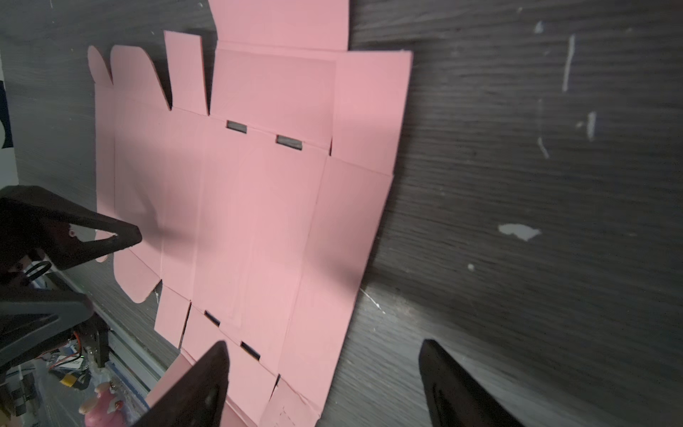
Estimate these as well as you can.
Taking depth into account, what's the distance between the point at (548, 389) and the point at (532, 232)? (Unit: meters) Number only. 0.060
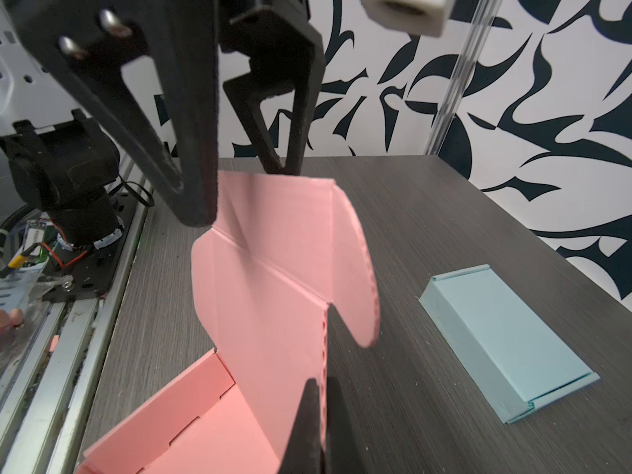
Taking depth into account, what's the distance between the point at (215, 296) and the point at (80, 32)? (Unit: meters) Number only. 0.137
